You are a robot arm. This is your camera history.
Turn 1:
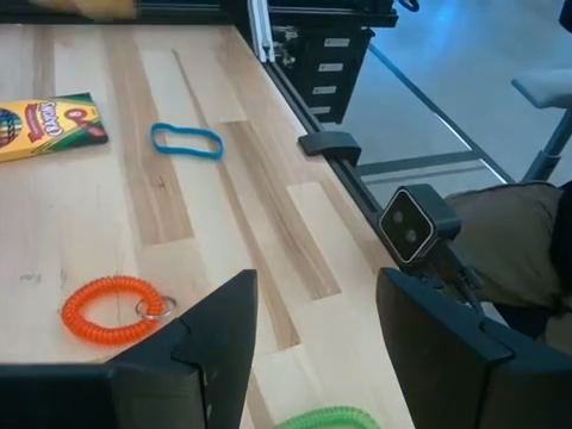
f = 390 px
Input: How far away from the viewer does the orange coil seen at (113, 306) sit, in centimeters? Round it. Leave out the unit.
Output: 24
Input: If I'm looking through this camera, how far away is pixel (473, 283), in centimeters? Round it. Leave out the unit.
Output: 25
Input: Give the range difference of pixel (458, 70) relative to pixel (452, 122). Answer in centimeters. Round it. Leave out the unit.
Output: 52
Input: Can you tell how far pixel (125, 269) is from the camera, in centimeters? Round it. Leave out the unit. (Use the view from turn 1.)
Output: 26
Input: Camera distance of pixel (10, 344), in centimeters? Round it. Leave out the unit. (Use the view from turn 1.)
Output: 21
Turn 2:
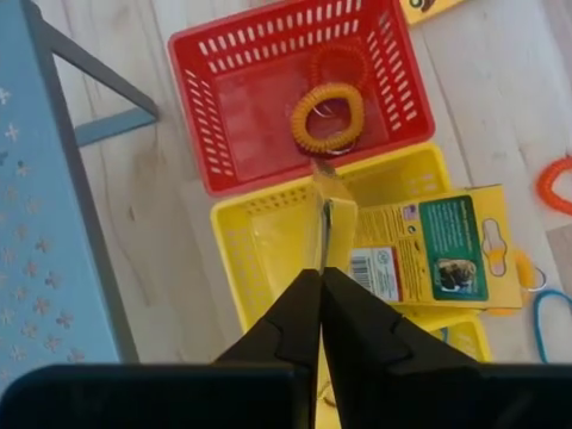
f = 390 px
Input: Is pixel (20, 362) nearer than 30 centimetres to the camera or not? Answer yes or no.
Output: Yes
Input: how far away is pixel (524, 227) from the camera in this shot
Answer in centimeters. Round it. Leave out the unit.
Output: 29
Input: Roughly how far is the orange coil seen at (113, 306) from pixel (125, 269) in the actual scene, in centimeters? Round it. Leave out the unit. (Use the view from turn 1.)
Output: 3
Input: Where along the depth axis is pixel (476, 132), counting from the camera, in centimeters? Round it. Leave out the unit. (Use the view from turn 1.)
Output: 214
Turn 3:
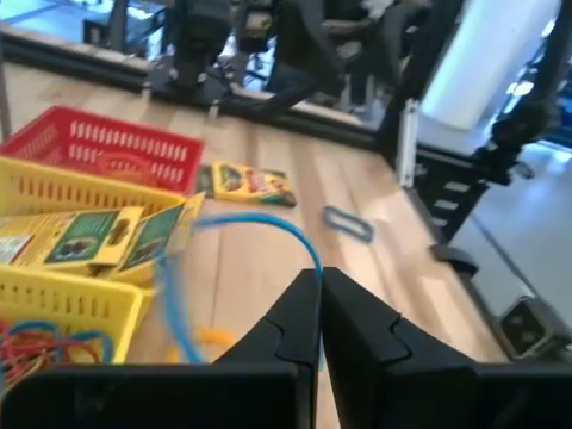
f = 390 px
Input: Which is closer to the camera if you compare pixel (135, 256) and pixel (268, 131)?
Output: pixel (135, 256)
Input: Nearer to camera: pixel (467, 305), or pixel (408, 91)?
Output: pixel (467, 305)
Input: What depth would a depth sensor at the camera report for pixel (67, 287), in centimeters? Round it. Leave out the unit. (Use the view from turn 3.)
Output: 22
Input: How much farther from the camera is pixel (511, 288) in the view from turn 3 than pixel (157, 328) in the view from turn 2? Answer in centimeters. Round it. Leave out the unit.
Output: 177
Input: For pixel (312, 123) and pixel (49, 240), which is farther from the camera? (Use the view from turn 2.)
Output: pixel (312, 123)
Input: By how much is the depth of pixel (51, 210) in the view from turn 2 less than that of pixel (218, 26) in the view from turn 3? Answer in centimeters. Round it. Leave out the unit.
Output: 41
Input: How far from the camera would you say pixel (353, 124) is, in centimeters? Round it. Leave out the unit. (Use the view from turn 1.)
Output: 200
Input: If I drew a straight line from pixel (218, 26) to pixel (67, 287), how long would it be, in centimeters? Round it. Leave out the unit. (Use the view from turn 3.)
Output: 48
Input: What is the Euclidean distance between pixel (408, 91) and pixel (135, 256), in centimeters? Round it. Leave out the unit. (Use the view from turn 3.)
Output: 55
